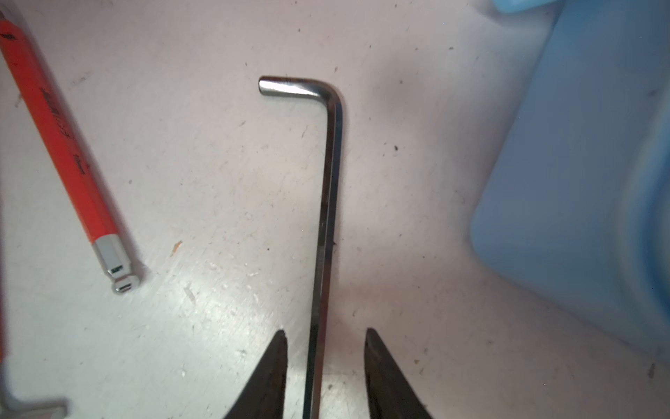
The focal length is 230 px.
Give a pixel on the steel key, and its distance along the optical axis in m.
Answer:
(328, 182), 0.123 m

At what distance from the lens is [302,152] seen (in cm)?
12.6

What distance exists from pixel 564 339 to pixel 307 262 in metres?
0.133

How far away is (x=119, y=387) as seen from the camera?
0.399 ft

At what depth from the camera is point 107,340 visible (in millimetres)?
123

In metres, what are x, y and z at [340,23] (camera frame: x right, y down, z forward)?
(0.010, -0.096, 0.130)

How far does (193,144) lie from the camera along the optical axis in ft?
0.422

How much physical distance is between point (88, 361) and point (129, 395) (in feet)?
0.090

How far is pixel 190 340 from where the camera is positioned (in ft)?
0.400

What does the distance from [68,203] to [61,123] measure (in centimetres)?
4.1

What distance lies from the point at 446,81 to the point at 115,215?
192 mm

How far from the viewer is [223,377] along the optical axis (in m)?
0.120

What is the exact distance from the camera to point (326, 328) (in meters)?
0.120

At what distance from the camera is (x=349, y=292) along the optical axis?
0.397 feet

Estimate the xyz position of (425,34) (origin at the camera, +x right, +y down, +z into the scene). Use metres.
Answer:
(0.057, -0.090, 0.128)
